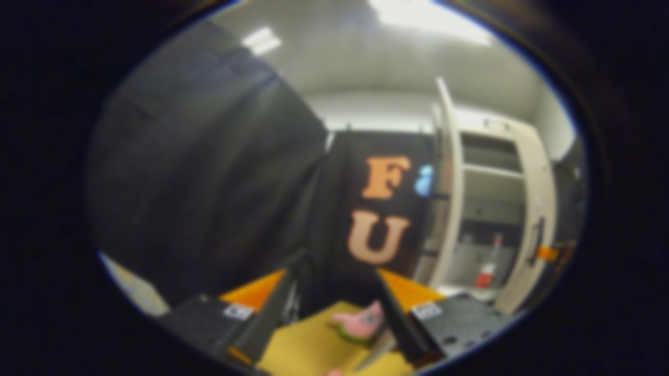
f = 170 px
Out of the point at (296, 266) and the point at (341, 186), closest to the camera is the point at (296, 266).
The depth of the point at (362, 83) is one hundred sixty-one centimetres.
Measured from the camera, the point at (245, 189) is fifty-eight centimetres away.
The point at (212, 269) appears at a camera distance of forty-one centimetres.
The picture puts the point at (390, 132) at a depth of one hundred four centimetres.
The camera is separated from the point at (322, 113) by one hundred sixty-seven centimetres.
